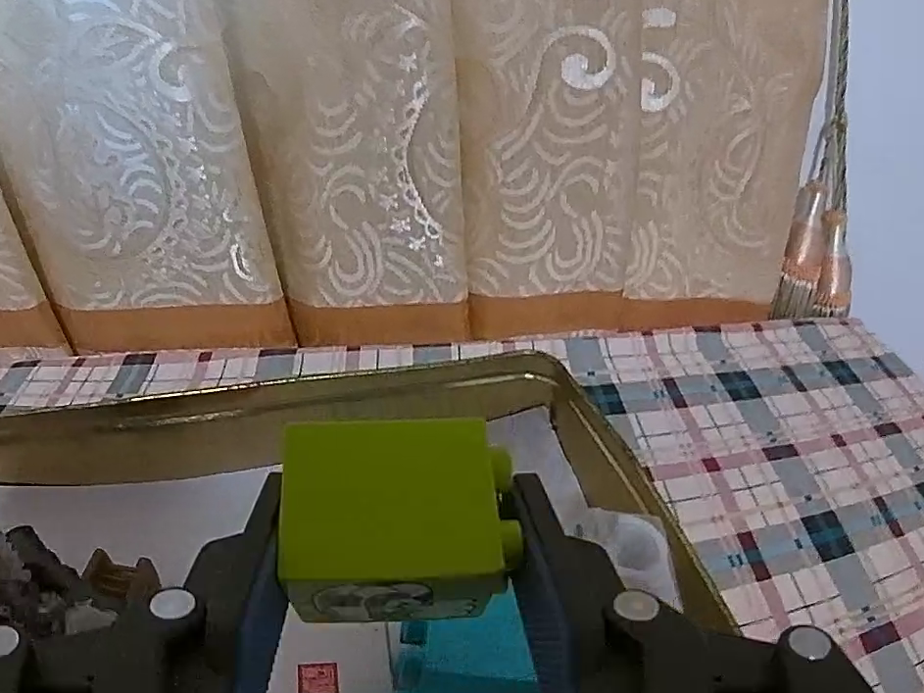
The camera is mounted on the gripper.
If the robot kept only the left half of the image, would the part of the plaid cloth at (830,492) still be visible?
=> no
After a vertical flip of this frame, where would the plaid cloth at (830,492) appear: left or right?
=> right
